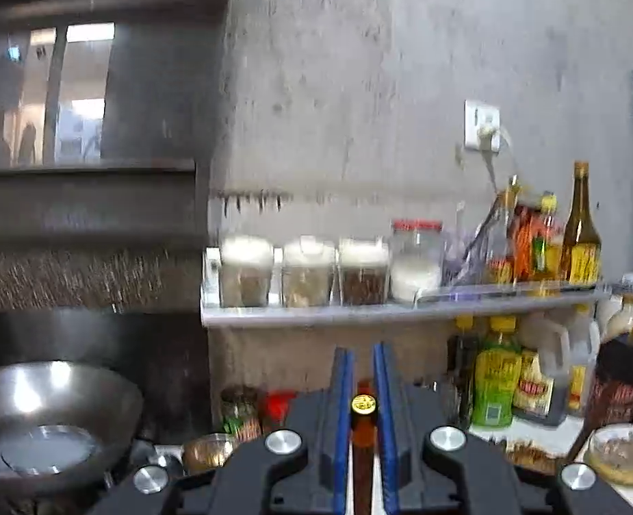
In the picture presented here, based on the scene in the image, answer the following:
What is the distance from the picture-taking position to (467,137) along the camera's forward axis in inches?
30.09

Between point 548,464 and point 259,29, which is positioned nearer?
point 548,464

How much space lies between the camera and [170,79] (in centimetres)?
58.5

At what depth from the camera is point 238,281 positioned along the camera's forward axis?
60.0 centimetres

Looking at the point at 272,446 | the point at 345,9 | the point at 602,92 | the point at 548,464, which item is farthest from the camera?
the point at 602,92

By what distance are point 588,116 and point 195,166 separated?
0.891 m

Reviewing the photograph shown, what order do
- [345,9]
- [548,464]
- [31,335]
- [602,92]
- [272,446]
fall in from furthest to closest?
[602,92] > [345,9] > [31,335] > [548,464] > [272,446]

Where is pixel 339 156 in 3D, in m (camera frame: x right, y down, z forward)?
(0.039, -0.175, 0.717)

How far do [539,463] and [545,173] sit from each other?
602 mm

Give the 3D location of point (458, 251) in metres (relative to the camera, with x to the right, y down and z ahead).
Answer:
(0.241, -0.010, 0.693)

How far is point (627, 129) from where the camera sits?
2.832 ft

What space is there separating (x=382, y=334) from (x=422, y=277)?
159 millimetres

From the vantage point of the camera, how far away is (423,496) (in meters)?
0.065

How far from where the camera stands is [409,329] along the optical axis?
77.3 centimetres

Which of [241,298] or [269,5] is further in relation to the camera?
[269,5]

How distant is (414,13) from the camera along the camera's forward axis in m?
0.714

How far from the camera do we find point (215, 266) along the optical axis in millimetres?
648

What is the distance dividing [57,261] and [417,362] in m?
0.687

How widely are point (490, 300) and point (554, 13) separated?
2.433 ft

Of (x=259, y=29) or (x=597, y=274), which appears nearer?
(x=259, y=29)

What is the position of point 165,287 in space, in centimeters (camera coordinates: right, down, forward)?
(-25.2, 4.9, 67.2)

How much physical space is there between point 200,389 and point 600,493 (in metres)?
0.719

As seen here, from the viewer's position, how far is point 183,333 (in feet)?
2.243
